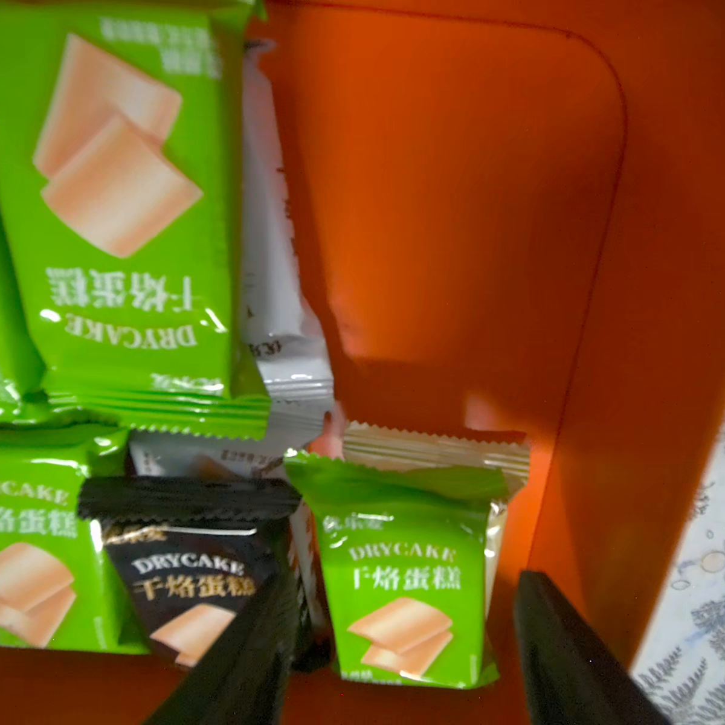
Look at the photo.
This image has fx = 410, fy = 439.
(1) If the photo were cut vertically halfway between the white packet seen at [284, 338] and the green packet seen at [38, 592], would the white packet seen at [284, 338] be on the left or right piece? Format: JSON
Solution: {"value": "right"}
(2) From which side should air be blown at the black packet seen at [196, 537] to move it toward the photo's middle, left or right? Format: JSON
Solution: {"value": "left"}
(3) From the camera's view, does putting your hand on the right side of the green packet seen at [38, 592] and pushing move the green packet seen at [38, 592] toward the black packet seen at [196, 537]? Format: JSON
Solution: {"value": "no"}
